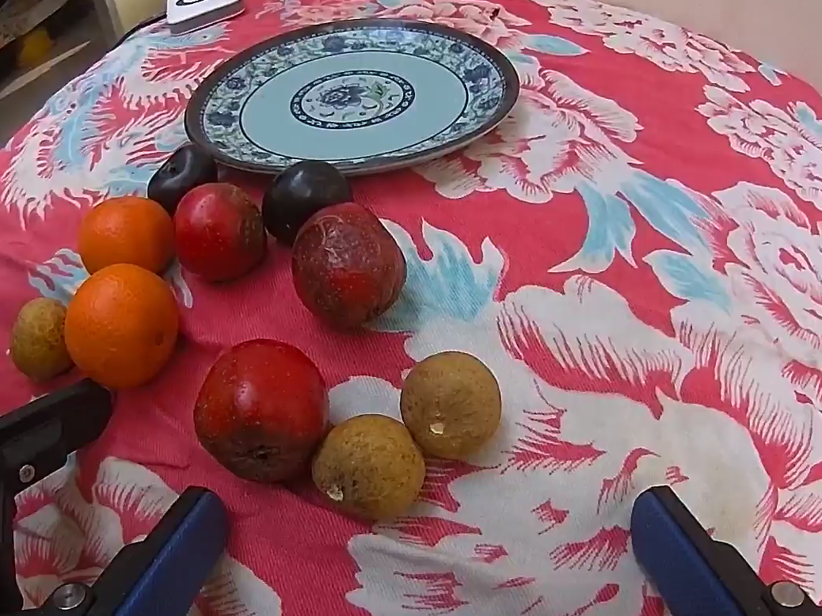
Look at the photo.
How wide do my fingers need to spread to hold the small brown fruit located at (370, 465)?
2 centimetres
Next: the small brown fruit located at (370, 465) or the patterned plate, which is closer to the camera?
the small brown fruit
